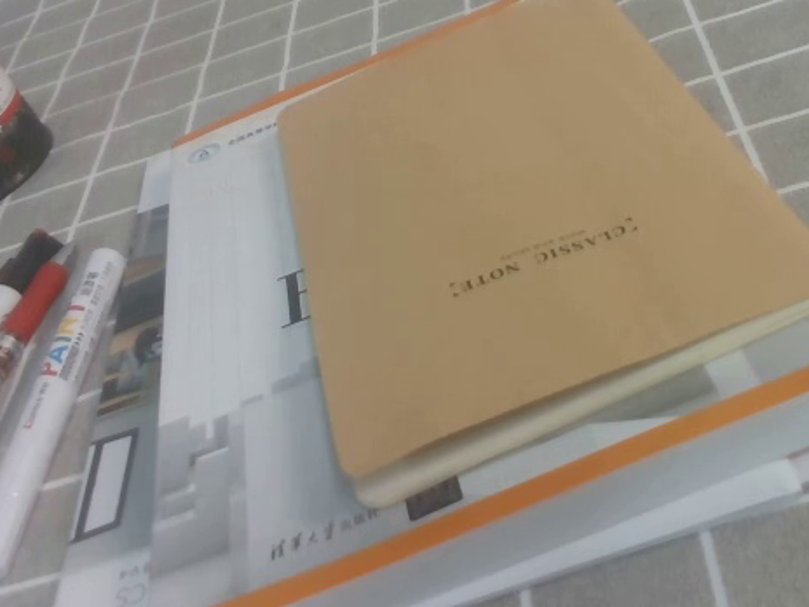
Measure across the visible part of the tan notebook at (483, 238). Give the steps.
True size ≈ 14.4 cm
Endpoints: (312, 317), (720, 131)
Size in pixels = sqrt((720 - 312)^2 + (317 - 131)^2) = 448 px
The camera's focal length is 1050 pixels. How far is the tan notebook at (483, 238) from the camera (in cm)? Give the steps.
Distance = focal length * true size / size in pixels = 1050 * 14.4 / 448 = 33.8 cm
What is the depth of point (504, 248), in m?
0.331
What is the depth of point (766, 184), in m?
0.316
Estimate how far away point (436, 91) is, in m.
0.422
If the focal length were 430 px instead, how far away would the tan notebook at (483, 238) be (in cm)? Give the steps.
Distance = focal length * true size / size in pixels = 430 * 14.4 / 448 = 13.8 cm
